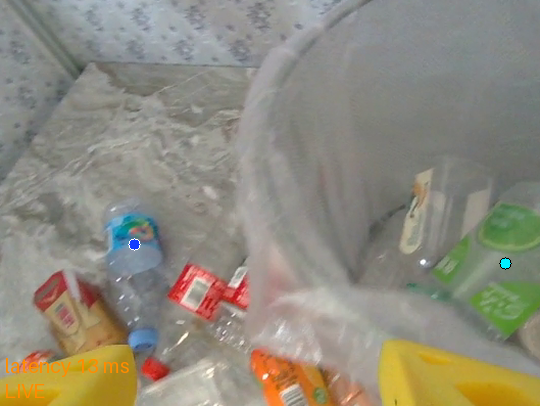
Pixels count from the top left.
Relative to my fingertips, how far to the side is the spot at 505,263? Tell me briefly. About 167 millimetres to the right, I think.
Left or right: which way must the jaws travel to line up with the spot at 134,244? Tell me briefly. Left, that's it.
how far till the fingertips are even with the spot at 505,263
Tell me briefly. Still 151 millimetres.
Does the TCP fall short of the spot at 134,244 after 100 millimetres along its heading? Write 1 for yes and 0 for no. 1
